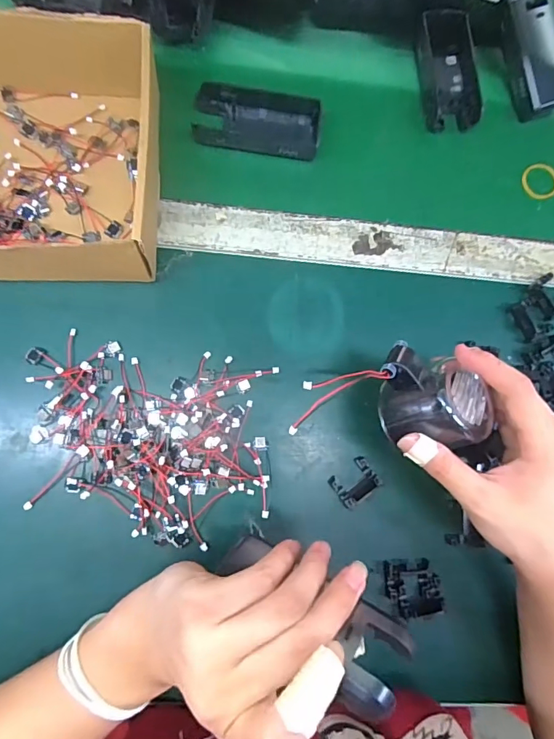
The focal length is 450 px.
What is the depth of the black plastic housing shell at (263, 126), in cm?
39.4
